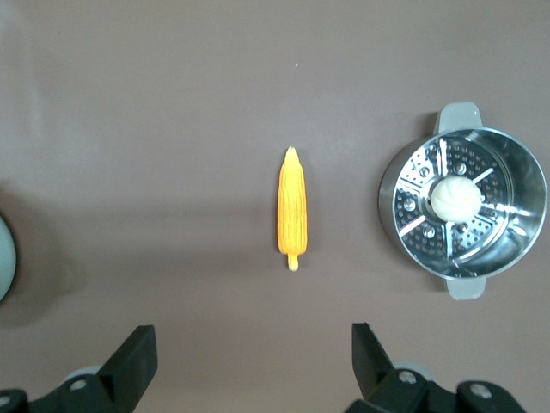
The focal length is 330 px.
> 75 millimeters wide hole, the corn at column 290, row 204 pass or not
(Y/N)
Y
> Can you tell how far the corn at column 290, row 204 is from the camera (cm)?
54 centimeters from the camera.
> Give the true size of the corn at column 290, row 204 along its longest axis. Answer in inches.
Approximately 8 inches.
